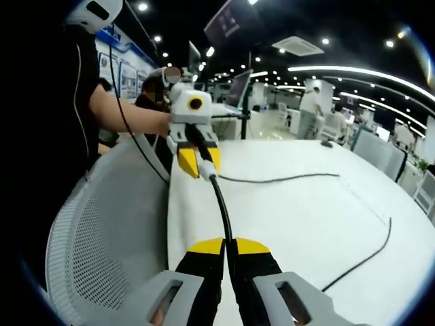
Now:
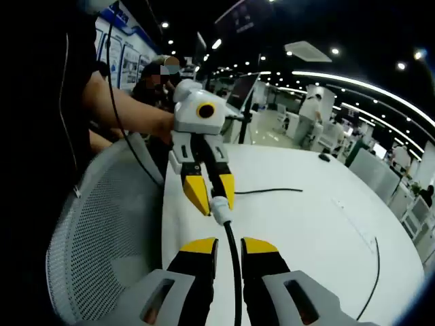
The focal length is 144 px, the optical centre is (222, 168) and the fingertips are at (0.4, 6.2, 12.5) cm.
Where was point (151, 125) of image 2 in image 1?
[154, 125]
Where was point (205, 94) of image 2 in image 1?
[195, 91]
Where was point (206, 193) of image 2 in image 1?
[195, 159]
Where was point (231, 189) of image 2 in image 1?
[217, 157]
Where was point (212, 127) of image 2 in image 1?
[202, 117]
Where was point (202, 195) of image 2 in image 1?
[193, 161]
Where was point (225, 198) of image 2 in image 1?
[211, 162]
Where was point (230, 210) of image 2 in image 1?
[215, 169]
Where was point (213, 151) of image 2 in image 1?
[203, 134]
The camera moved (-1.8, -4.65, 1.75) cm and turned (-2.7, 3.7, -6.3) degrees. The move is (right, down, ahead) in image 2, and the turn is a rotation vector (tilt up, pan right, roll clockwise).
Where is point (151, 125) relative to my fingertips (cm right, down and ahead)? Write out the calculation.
In image 1: (154, 125)
Lens distortion: too large to triangulate
Depth: about 27.3 cm
Right of the camera: about -15.1 cm
Down from the camera: about -9.1 cm
Offset = (right, down, depth) - fingertips = (-15.1, -9.1, 27.3) - (0.4, 6.2, 12.5) = (-15.5, -15.3, 14.8) cm
Is that point where the fingertips would close? no
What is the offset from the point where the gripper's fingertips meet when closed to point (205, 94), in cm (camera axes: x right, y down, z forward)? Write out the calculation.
In image 1: (195, 91)
Lens distortion: too large to triangulate
Depth: about 19.2 cm
Right of the camera: about -2.5 cm
Down from the camera: about -11.0 cm
Offset = (right, down, depth) - fingertips = (-2.5, -11.0, 19.2) - (0.4, 6.2, 12.5) = (-2.9, -17.2, 6.7) cm
Is that point where the fingertips would close? no
